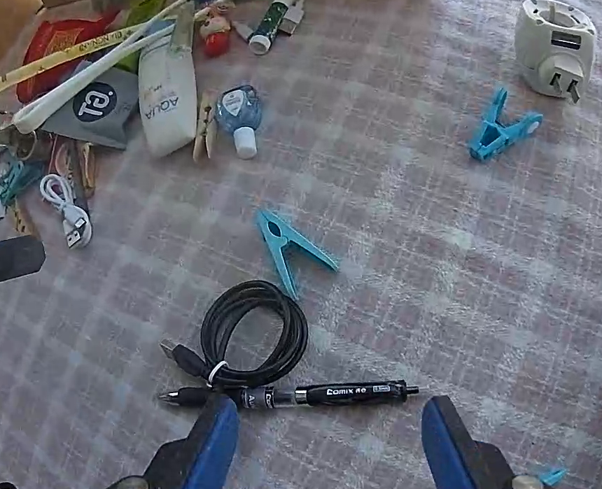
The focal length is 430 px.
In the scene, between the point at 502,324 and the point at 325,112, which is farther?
the point at 325,112

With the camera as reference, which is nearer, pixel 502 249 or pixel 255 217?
pixel 502 249

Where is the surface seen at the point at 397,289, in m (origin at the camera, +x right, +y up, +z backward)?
(0.046, -0.021, -0.201)

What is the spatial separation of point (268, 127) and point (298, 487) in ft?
0.66

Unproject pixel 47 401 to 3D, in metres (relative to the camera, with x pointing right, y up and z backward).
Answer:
(-0.165, -0.095, -0.228)

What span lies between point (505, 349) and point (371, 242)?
3.30 inches

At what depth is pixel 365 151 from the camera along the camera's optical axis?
0.23 meters

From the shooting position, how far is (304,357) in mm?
200

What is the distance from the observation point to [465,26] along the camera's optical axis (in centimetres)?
25.7

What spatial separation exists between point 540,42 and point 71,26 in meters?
0.39

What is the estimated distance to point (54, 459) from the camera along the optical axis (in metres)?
0.21

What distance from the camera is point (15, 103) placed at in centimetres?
37.0

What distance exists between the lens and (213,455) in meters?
0.09

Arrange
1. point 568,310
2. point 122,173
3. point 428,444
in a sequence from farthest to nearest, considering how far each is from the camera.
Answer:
point 122,173, point 568,310, point 428,444

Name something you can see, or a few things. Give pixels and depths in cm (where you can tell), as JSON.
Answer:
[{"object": "blue clip", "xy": [276, 243], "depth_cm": 21.6}, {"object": "coiled black cable", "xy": [255, 334]}, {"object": "black pen", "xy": [299, 394], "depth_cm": 19.1}]

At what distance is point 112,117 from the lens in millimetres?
287

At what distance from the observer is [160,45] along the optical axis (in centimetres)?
29.2

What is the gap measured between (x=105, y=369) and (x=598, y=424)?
0.862ft
